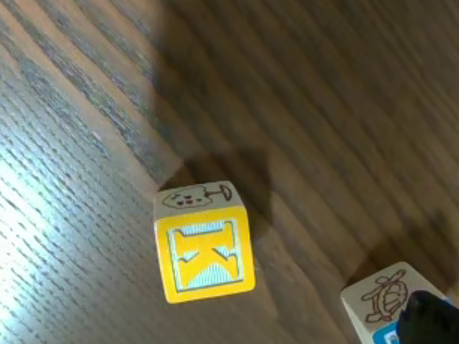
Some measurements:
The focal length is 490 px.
Would the white cube at column 374, row 298 have to shift left in the image to move horizontally toward the wooden cube at column 202, row 229?
=> Yes.
On the horizontal interval spanning the centers of the wooden cube at column 202, row 229 and the white cube at column 374, row 298, which end, left or right, is the wooden cube at column 202, row 229 at?
=> Left.
Cropping away the upper part of the picture bit by bit, which of the white cube at column 374, row 298 or the wooden cube at column 202, row 229 is the last to remain?
=> The white cube.
